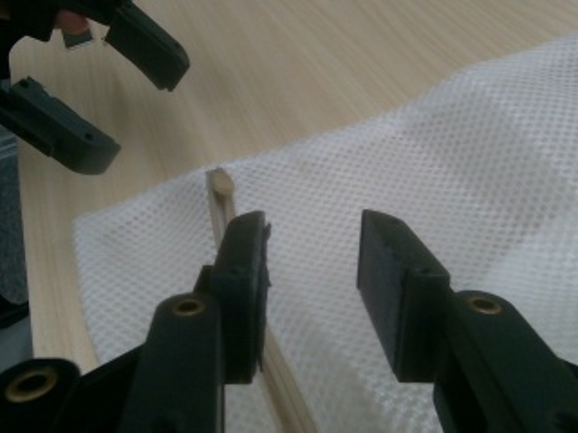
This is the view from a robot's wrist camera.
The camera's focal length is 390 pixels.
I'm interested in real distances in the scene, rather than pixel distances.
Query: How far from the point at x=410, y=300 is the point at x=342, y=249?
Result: Around 105 millimetres.
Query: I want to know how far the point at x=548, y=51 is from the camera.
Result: Around 211 millimetres.
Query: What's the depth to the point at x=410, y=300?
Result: Around 72 millimetres.
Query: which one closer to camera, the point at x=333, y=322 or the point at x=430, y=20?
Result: The point at x=333, y=322.
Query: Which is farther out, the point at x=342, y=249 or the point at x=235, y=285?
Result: The point at x=342, y=249.
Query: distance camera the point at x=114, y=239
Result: Around 191 millimetres.
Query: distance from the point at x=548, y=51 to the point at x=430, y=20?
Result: Around 79 millimetres.
